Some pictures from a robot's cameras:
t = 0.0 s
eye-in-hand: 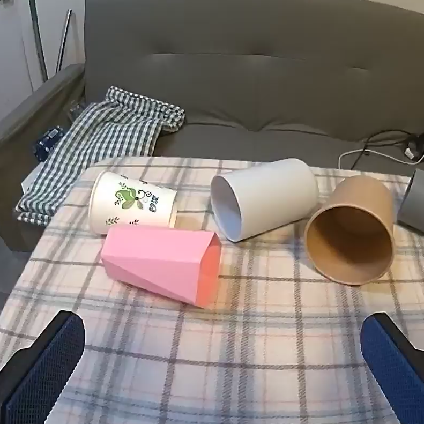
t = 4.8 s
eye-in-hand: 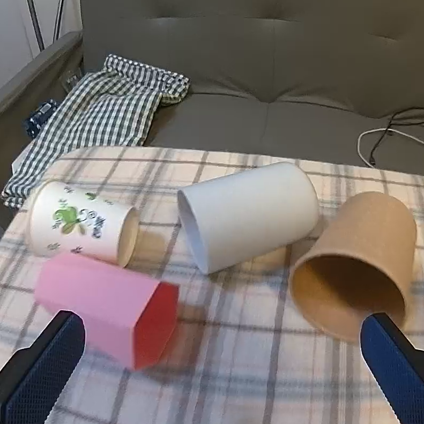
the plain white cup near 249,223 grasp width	7 centimeters
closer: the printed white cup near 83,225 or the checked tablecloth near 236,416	the checked tablecloth
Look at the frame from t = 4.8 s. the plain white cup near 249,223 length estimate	12 centimeters
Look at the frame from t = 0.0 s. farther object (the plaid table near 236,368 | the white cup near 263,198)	the white cup
